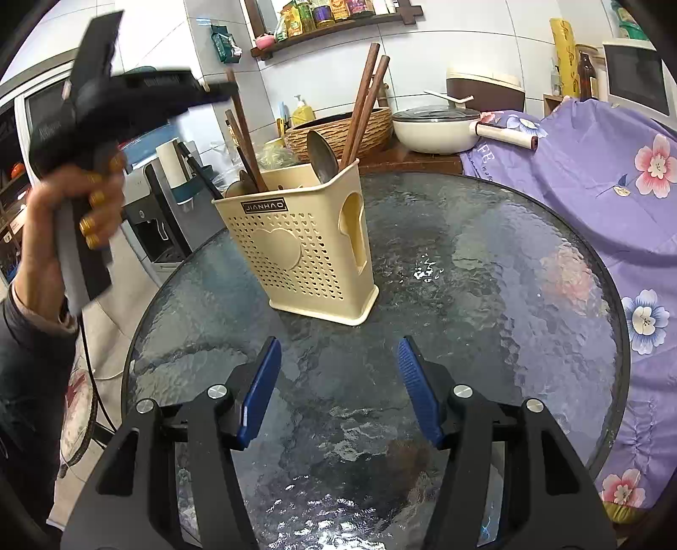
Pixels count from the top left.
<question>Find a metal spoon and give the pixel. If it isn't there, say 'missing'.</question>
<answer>(321,152)</answer>
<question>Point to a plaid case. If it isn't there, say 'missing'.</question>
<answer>missing</answer>
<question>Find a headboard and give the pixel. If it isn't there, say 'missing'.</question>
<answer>missing</answer>
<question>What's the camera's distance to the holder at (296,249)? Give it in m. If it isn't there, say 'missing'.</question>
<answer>0.228</answer>
